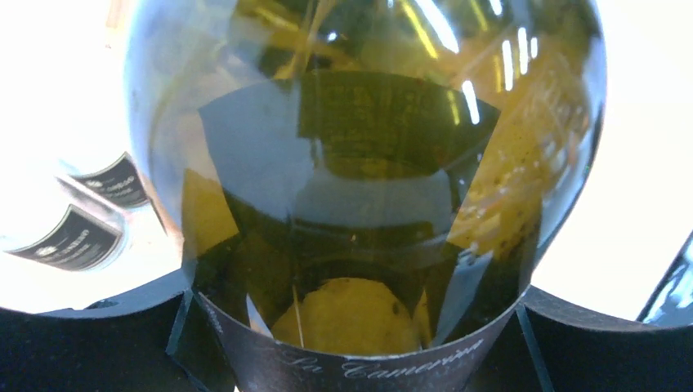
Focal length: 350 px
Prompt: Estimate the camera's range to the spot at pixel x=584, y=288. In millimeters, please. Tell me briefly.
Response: Around 382 millimetres.

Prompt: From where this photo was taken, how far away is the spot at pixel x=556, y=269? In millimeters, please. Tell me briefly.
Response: Estimated at 393 millimetres.

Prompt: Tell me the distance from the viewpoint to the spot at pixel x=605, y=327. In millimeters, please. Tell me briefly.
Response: It's roughly 61 millimetres from the lens.

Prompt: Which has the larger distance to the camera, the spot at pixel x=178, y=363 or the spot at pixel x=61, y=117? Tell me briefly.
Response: Farther: the spot at pixel x=61, y=117

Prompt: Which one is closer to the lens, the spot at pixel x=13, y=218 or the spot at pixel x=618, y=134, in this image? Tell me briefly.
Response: The spot at pixel x=13, y=218 is closer.

